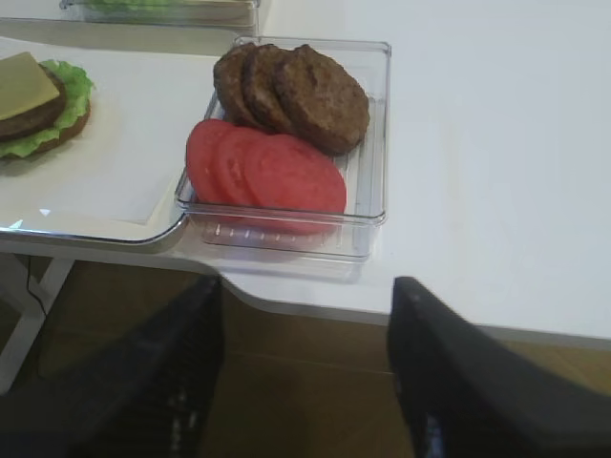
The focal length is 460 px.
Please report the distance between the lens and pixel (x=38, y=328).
122.2 centimeters.
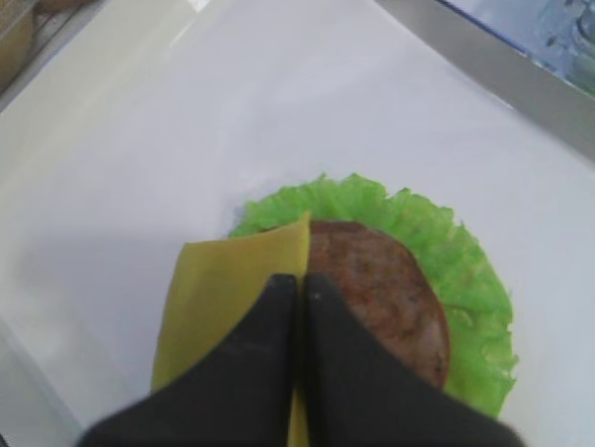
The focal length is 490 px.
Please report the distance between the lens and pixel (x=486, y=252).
20.2 centimeters.
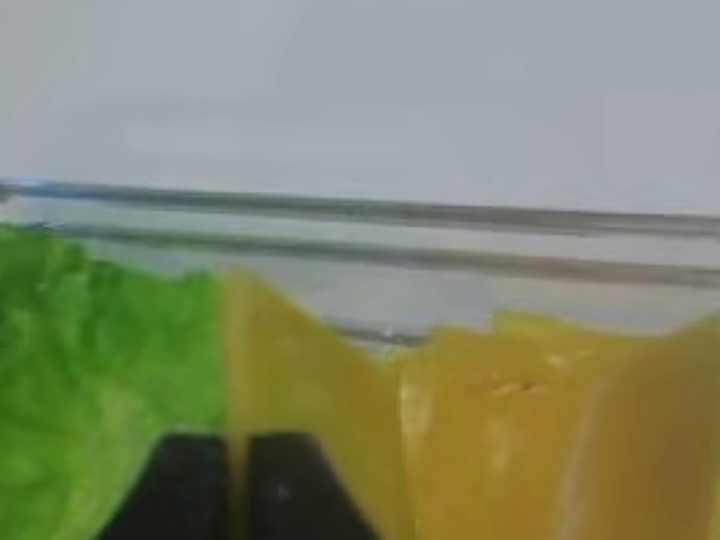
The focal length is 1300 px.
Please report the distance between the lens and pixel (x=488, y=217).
27.7 centimeters.
